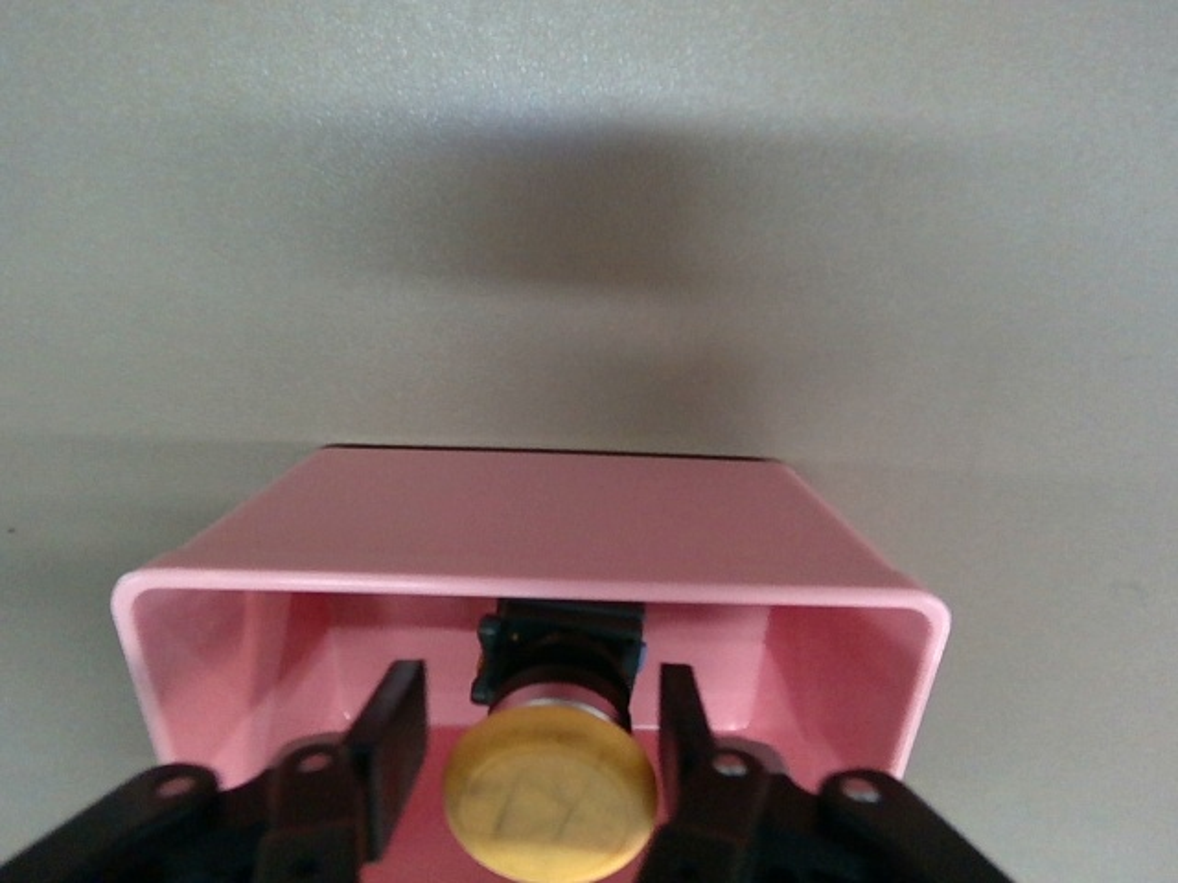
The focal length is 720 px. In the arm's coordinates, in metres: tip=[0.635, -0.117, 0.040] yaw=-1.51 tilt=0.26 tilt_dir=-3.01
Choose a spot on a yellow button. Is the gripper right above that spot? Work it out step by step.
Yellow button: at (549, 782)
Going straight down, the gripper lands at: (546, 703)
Gap right in the picture ≈ 0.002 m
Gap up in the picture ≈ 0.015 m (measured in the arm's xy plane; from this camera angle, the point appears below the landing spot)
Picture right, in the arm's axes = (cos(yaw), sin(yaw)) = (cos(-1.51), sin(-1.51)) = (0.061, -0.998)
Picture up, in the arm's axes = (-sin(yaw), cos(yaw)) = (0.998, 0.061)
Move = gap right * picture right + gap up * picture up = 0.002 * (0.061, -0.998) + 0.015 * (0.998, 0.061) = (0.015, -0.001) m
Target = tip + move = (0.635, -0.117) + (0.015, -0.001) = (0.650, -0.118) m
Length of the move = sqrt(0.015^2 + (-0.001)^2) = 0.015 m
Lined up (within 0.02 m)? 0.015 < 0.02, so yes
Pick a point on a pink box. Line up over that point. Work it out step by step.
Pink box: at (554, 525)
Going straight down, the gripper lands at: (546, 703)
Gap right in the picture ≈ 0.003 m
Gap up in the picture ≈ 0.047 m
Picture right, in the arm's axes = (cos(yaw), sin(yaw)) = (cos(-1.51), sin(-1.51)) = (0.061, -0.998)
Picture up, in the arm's axes = (-sin(yaw), cos(yaw)) = (0.998, 0.061)
Move = gap right * picture right + gap up * picture up = 0.003 * (0.061, -0.998) + 0.047 * (0.998, 0.061) = (0.047, 0.000) m
Target = tip + move = (0.635, -0.117) + (0.047, 0.000) = (0.682, -0.117) m
Length of the move = sqrt(0.047^2 + 0.000^2) = 0.047 m
Already lined up (within 0.02 m)? 0.047 >= 0.02, so no
